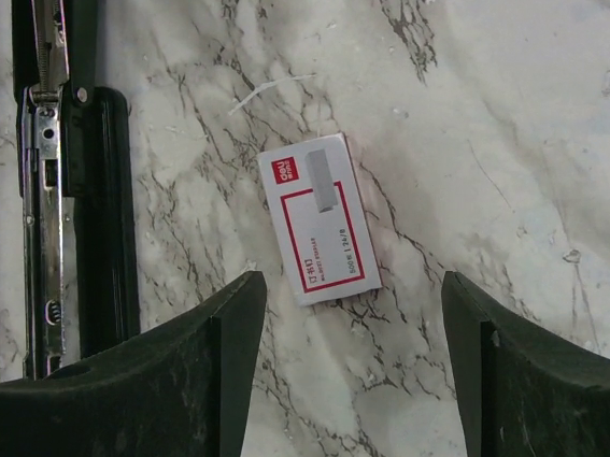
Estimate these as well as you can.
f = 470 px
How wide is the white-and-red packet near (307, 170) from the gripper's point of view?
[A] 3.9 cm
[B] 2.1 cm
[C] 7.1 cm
A
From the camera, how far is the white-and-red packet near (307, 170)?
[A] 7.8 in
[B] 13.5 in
A
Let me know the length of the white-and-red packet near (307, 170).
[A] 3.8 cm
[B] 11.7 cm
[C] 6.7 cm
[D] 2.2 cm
C
